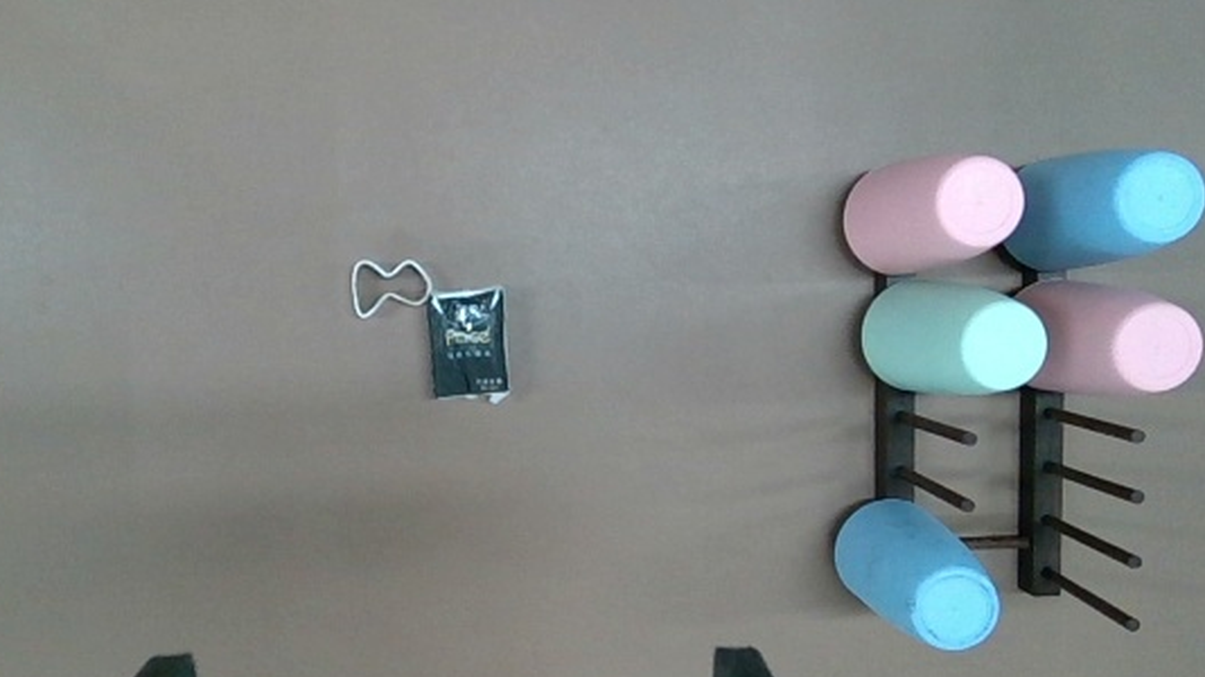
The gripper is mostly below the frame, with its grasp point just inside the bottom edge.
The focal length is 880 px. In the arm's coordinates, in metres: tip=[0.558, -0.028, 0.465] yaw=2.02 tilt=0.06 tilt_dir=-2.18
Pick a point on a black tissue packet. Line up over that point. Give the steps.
Black tissue packet: pixel (468, 321)
Going straight down, the gripper lands at: (513, 389)
Error right in the picture ≈ -0.029 m
Error up in the picture ≈ 0.050 m
Picture right, in the arm's axes = (cos(yaw), sin(yaw)) = (cos(2.02), sin(2.02)) = (-0.434, 0.901)
Picture up, in the arm's axes = (-sin(yaw), cos(yaw)) = (-0.901, -0.434)
Move = error right · picture right + error up · picture up = -0.029 · (-0.434, 0.901) + 0.050 · (-0.901, -0.434) = (-0.032, -0.048) m
Target = tip + move = (0.558, -0.028) + (-0.032, -0.048) = (0.526, -0.076) m
Distance to move = √((-0.032)² + (-0.048)²) = 0.058 m
Already lined up (within 0.02 m)? 0.058 ≥ 0.02, so no
